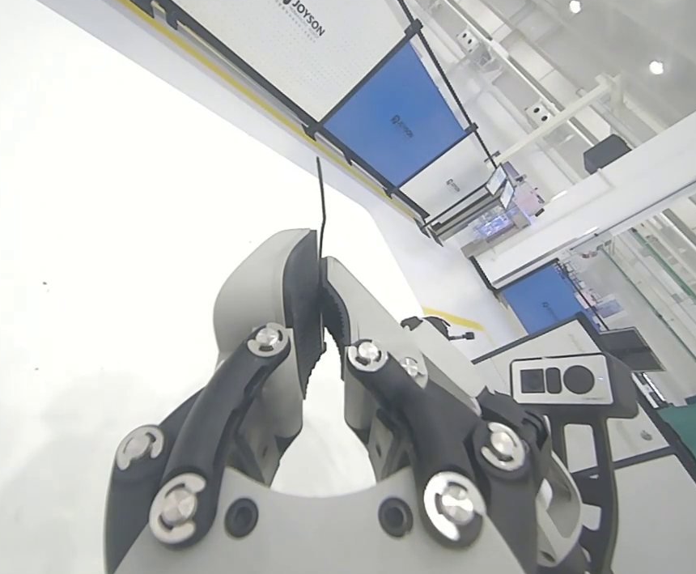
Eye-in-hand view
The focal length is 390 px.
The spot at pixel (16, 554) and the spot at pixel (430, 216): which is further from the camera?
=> I'd go with the spot at pixel (430, 216).
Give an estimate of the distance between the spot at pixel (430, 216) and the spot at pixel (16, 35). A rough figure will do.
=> They're about 14 ft apart.
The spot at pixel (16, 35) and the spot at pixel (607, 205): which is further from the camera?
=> Looks like the spot at pixel (607, 205).
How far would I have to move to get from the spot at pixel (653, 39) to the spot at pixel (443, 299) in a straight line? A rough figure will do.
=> Close to 12 ft.
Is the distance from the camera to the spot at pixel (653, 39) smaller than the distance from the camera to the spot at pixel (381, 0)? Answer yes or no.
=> no
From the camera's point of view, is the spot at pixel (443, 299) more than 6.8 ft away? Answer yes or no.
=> yes
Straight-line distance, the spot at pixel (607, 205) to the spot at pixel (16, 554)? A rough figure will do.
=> It's about 16 ft.
